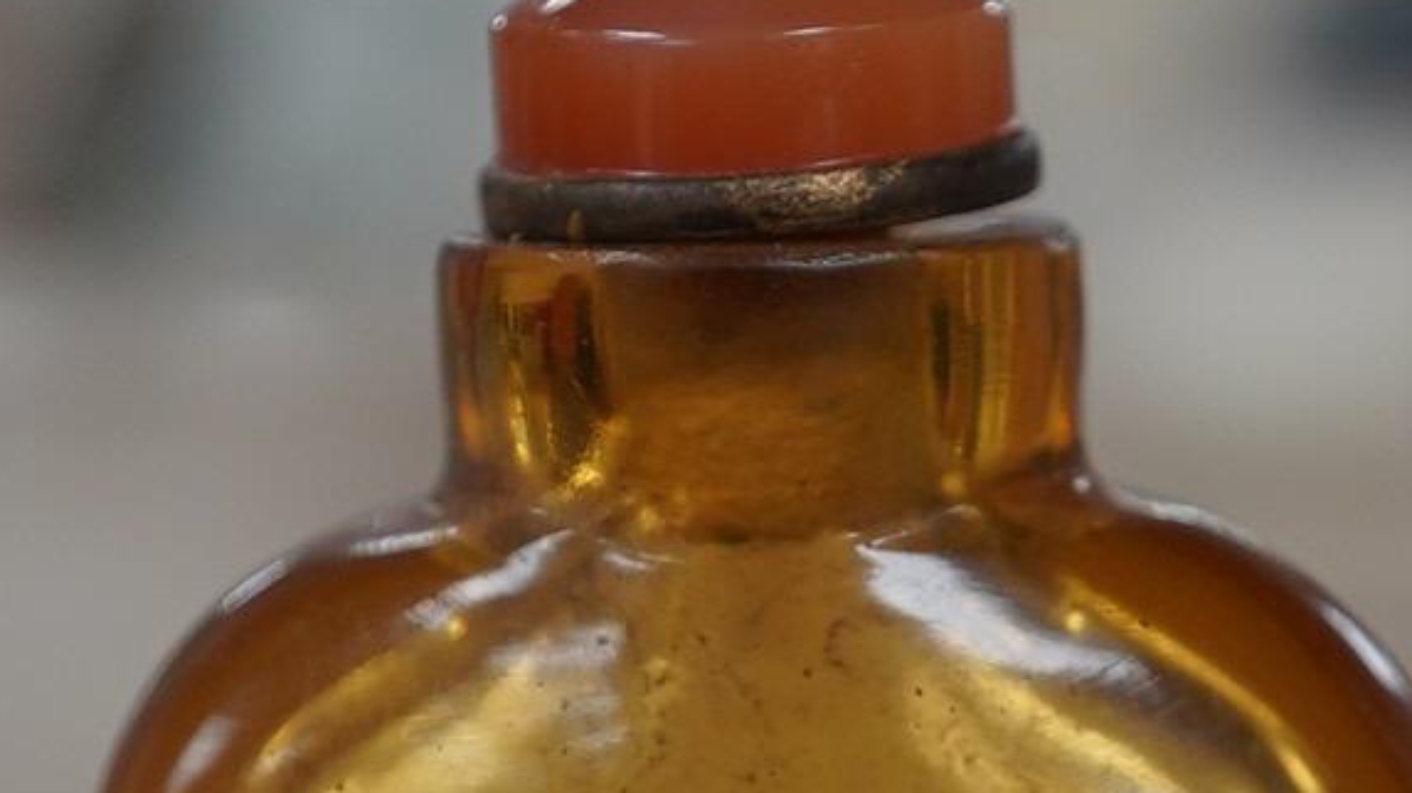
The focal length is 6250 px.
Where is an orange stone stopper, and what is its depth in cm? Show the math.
Location: (747, 60)
Edge pixels: (491, 70), (1009, 48)
Span in pixels = √((1009 − 491)² + (70 − 48)²) = 518 px
Actual span ≈ 1.6 cm
Depth = focal length × actual span ÷ span in pixels = 6250 × 1.6 ÷ 518 = 19.3 cm
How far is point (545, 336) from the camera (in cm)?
20.1
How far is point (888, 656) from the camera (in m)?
0.199
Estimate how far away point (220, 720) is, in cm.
20.1
